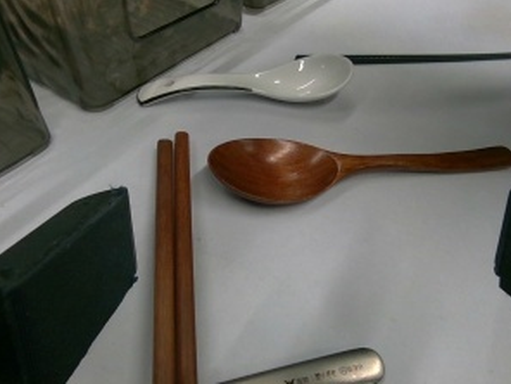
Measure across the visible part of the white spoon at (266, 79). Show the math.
True size ≈ 12.4 cm
Endpoints: (150, 82), (349, 77)
Size in pixels = √((349 − 150)² + (82 − 77)²) = 199 px
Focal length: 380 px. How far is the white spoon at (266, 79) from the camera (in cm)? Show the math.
Distance from the camera = focal length × true size / size in pixels = 380 × 12.4 / 199 = 23.7 cm
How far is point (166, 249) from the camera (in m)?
0.154
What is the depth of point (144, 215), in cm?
17.5
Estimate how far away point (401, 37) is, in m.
0.335
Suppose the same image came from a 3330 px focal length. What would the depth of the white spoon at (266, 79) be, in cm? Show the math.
Distance from the camera = focal length × true size / size in pixels = 3330 × 12.4 / 199 = 207.5 cm
